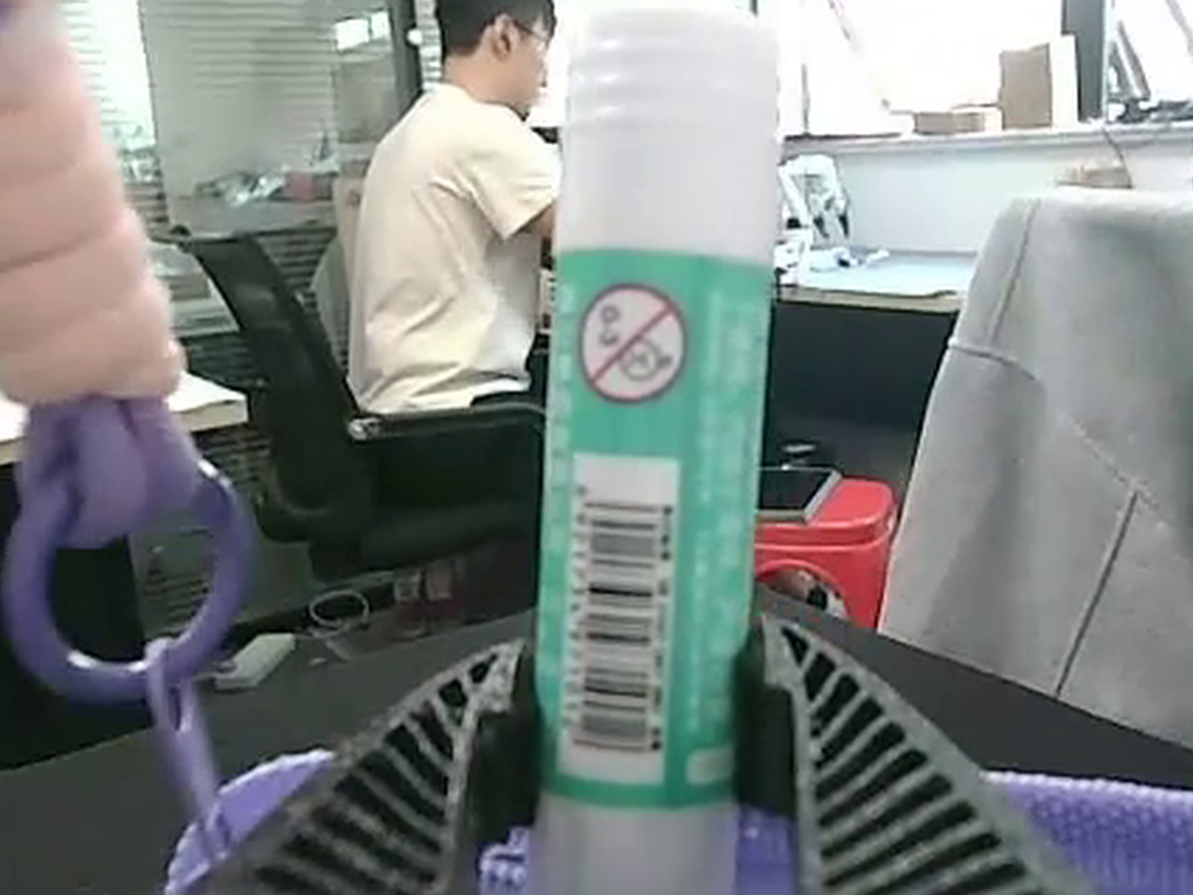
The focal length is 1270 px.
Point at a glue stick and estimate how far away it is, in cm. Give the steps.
Position in the image: (654, 491)
Edge pixels: (547, 470), (755, 480)
Span in pixels = √((755 − 547)² + (480 − 470)²) = 208 px
True span ≈ 2.1 cm
Distance from the camera = focal length × true span / span in pixels = 1270 × 2.1 / 208 = 12.8 cm
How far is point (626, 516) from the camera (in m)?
0.12
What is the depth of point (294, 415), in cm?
203.4
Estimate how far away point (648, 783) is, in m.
0.13
